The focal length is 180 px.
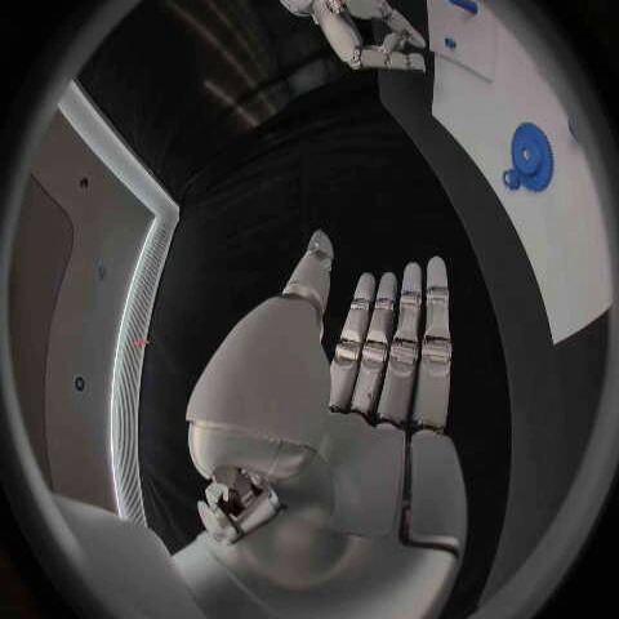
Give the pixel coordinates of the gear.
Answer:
[526, 156]

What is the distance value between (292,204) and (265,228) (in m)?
0.17

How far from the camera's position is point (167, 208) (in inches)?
47.97

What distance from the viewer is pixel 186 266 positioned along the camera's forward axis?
1006 mm

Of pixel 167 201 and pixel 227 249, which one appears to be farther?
pixel 167 201

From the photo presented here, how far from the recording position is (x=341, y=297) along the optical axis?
0.60 metres

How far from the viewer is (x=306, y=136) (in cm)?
93.3

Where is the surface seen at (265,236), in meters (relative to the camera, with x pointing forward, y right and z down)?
(0.806, -0.232, -0.287)

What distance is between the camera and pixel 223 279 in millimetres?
829

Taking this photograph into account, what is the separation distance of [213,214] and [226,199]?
127mm

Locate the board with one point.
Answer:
(556, 244)

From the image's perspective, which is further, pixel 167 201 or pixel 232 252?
pixel 167 201

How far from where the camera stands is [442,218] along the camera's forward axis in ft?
1.77

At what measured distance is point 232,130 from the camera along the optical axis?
89.6cm

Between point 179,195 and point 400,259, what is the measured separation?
6.316 ft

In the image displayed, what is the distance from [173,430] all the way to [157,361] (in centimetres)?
40.1

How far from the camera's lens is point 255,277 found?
756mm

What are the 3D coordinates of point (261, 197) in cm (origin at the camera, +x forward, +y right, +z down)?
(90.5, -29.6, -51.8)
